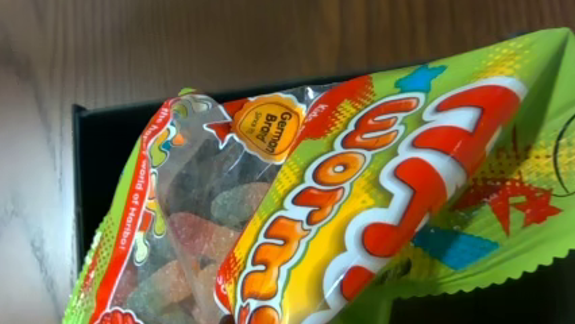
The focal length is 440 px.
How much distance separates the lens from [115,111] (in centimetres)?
19.2

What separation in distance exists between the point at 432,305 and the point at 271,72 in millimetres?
157

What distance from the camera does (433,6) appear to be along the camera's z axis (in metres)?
0.26

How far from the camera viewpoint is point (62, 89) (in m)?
0.29

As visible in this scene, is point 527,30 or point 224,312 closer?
point 224,312

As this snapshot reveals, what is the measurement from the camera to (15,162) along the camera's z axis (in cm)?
28.4

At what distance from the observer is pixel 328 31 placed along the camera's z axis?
267mm

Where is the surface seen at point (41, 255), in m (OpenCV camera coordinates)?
(-0.160, 0.061, 0.269)

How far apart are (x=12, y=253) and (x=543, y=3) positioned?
1.155 feet

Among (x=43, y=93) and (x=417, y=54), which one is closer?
(x=417, y=54)

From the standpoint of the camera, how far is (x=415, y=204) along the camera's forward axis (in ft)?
0.29

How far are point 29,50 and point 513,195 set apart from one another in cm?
31.5

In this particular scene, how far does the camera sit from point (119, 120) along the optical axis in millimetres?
196

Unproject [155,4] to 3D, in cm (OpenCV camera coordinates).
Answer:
(-8.7, -10.3, 28.8)

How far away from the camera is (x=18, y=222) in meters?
0.28

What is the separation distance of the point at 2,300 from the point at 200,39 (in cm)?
21.4

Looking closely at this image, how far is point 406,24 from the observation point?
0.857 ft

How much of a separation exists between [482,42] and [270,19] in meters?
0.12

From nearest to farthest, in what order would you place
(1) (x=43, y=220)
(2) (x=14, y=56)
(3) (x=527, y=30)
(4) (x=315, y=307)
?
(4) (x=315, y=307)
(3) (x=527, y=30)
(1) (x=43, y=220)
(2) (x=14, y=56)

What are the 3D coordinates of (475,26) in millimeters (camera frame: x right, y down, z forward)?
(104, -75, 256)

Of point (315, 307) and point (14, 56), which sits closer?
point (315, 307)

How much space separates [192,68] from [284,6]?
0.07 meters

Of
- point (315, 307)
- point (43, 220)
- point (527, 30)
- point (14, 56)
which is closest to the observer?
point (315, 307)
